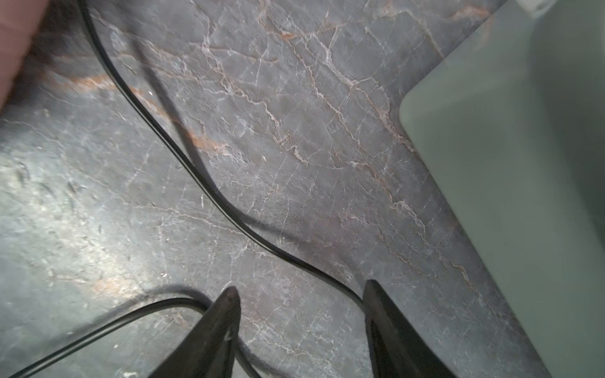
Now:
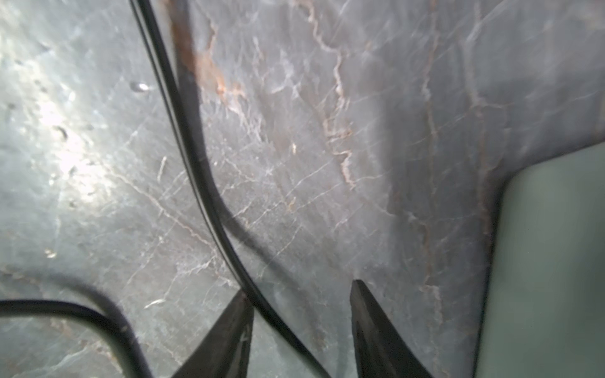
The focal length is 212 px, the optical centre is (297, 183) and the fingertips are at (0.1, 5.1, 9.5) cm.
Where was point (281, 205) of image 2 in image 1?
[272, 192]
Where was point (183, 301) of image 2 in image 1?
[242, 278]
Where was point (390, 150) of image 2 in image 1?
[317, 133]
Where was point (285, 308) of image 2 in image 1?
[306, 258]
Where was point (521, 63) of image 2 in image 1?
[365, 52]
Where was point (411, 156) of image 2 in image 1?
[332, 130]
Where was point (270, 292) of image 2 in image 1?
[291, 250]
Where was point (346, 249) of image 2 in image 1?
[324, 202]
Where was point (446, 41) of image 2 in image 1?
[316, 66]
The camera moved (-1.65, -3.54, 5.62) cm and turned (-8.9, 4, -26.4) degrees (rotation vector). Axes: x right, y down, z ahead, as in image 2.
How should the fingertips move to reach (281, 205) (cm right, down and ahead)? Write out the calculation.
In image 1: (272, 192)
Lens distortion: small
With the camera's turn undone = (272, 192) rotated by (8.9, -4, 26.4) degrees = (263, 144)
Shift in y = 144 − 205 = -61 px
Pixels from centre = 144 − 183 = -39 px
Depth = (focal length × move down − pixels from centre × move ahead) / shift = (212 × (-3.54) − (-39) × 5.62) / (-61) = (-750.48 − (-219.18)) / (-61) = -531.3 / (-61) = 8.7 cm
Right of the camera = (x − centre x) × depth / focal length = (281 − 297) × 8.7 / 212 = -0.7 cm
Down from the camera = (y − centre y) × depth / focal length = (205 − 183) × 8.7 / 212 = 0.9 cm
From the fingertips = (right, down, depth) − fingertips = (-0.7, 0.9, 8.7) − (0.1, 5.1, 9.5) = (-0.8, -4.2, -0.8) cm
Between the fingers? no
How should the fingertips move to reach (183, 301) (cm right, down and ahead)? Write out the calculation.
In image 1: (242, 278)
Lens distortion: small
With the camera's turn undone = (242, 278) rotated by (8.9, -4, 26.4) degrees = (200, 208)
Shift in y = 208 − 301 = -93 px
Pixels from centre = 208 − 183 = 25 px
Depth = (focal length × move down − pixels from centre × move ahead) / shift = (212 × (-3.54) − 25 × 5.62) / (-93) = (-750.48 − 140.5) / (-93) = -890.98 / (-93) = 9.6 cm
Right of the camera ≈ -5.2 cm
Down from the camera ≈ 5.0 cm
From the fingertips = (right, down, depth) − fingertips = (-5.2, 5.0, 9.6) − (0.1, 5.1, 9.5) = (-5.3, -0.1, 0.1) cm
Between the fingers? no
